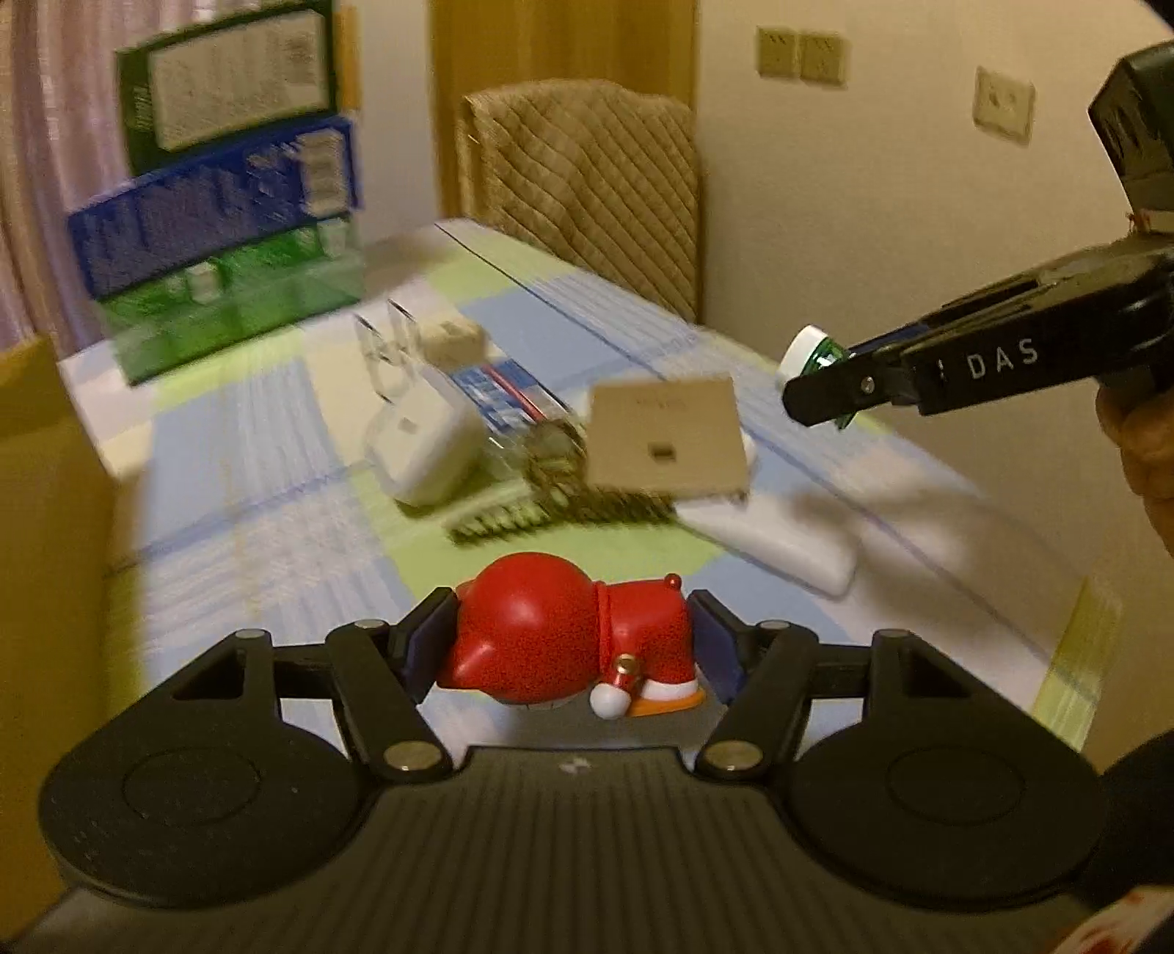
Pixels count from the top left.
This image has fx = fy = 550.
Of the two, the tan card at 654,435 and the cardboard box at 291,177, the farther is the cardboard box.
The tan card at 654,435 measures 8.4cm across.
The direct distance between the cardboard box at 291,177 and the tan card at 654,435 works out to 38.7cm.
